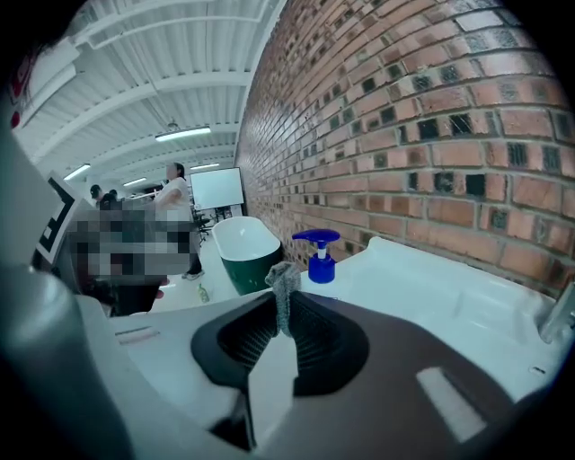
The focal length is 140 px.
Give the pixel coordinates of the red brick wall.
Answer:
[405,108]

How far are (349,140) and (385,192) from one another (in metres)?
0.21

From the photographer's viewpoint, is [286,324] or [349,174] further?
[349,174]

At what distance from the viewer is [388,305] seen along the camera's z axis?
8.16 inches

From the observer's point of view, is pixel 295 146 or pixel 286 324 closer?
pixel 286 324

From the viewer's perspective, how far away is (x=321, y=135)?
19.30 inches

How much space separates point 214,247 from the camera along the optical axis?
2587 millimetres

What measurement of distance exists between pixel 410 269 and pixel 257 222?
67.98 inches

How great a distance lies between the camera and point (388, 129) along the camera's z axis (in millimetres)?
257

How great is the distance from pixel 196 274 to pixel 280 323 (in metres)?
1.96

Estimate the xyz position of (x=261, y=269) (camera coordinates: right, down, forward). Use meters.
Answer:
(-0.195, 0.336, 1.043)

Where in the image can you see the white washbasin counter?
(432,288)

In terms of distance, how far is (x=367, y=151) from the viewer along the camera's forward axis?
0.34m

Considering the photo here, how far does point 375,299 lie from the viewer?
0.750ft

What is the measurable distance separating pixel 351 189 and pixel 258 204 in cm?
154.6

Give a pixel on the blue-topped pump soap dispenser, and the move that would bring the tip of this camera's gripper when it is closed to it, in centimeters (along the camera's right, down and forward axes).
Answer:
(319, 255), offset (4.2, -2.4, 3.3)

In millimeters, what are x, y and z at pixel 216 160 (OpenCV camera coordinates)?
(-2129, -2073, 3654)

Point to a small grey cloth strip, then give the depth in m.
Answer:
(282, 286), 0.101 m

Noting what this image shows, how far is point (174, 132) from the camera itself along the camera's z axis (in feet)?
5.97

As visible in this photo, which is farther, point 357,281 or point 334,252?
point 334,252

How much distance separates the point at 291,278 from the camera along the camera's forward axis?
0.10 meters
